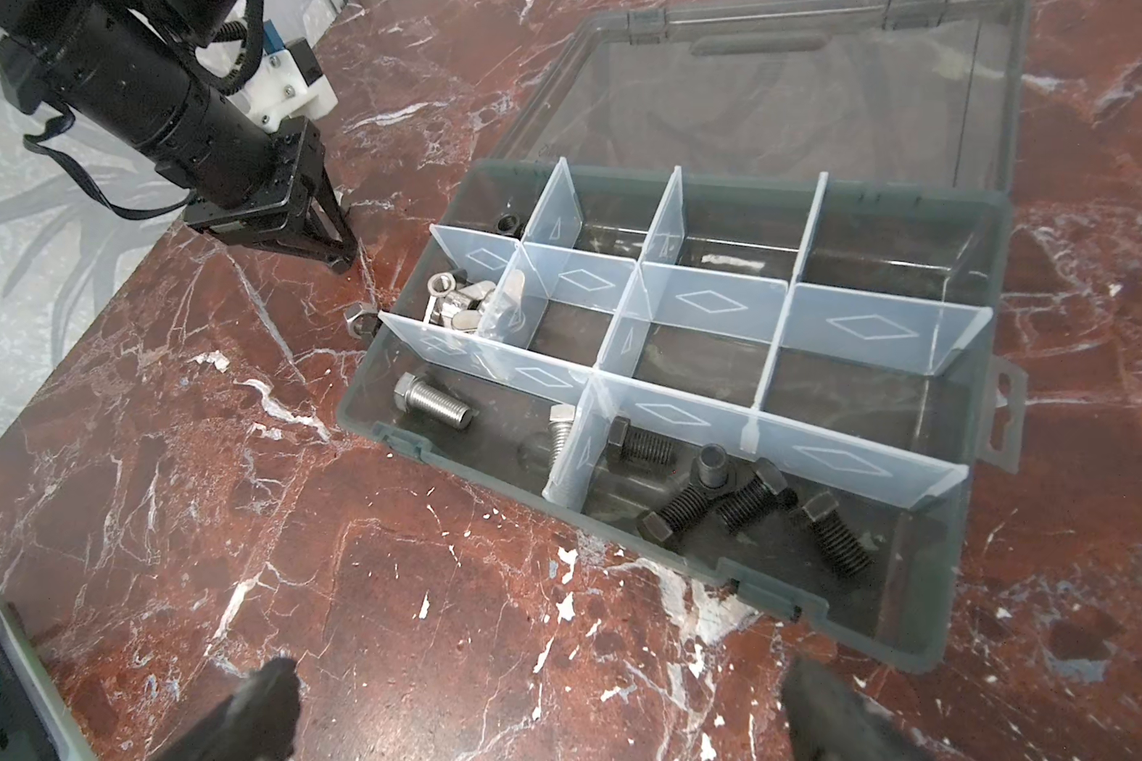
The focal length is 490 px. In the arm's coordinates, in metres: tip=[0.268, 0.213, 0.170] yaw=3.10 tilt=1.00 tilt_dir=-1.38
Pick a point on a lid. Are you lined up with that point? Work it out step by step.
Lid: at (851, 82)
Going straight down, the gripper lands at: (645, 681)
Offset right in the image ≈ 0.173 m
Offset up in the image ≈ 0.329 m
Image right, in the arm's axes = (cos(yaw), sin(yaw)) = (cos(3.10), sin(3.10)) = (-0.999, 0.042)
Image up, in the arm's axes = (-sin(yaw), cos(yaw)) = (-0.042, -0.999)
Move = offset right × image right + offset up × image up = 0.173 × (-0.999, 0.042) + 0.329 × (-0.042, -0.999) = (-0.187, -0.321) m
Target = tip + move = (0.268, 0.213) + (-0.187, -0.321) = (0.081, -0.108) m
Distance to move = √((-0.187)² + (-0.321)²) = 0.371 m
Lined up (within 0.02 m)? 0.371 ≥ 0.02, so no
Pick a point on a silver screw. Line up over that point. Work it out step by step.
Silver screw: at (416, 396)
Going straight down, the gripper lands at: (645, 681)
Offset right in the image ≈ -0.125 m
Offset up in the image ≈ 0.152 m
Image right, in the arm's axes = (cos(yaw), sin(yaw)) = (cos(3.10), sin(3.10)) = (-0.999, 0.042)
Image up, in the arm's axes = (-sin(yaw), cos(yaw)) = (-0.042, -0.999)
Move = offset right × image right + offset up × image up = -0.125 × (-0.999, 0.042) + 0.152 × (-0.042, -0.999) = (0.118, -0.157) m
Target = tip + move = (0.268, 0.213) + (0.118, -0.157) = (0.386, 0.056) m
Distance to move = √(0.118² + (-0.157)²) = 0.196 m
Already lined up (within 0.02 m)? 0.196 ≥ 0.02, so no
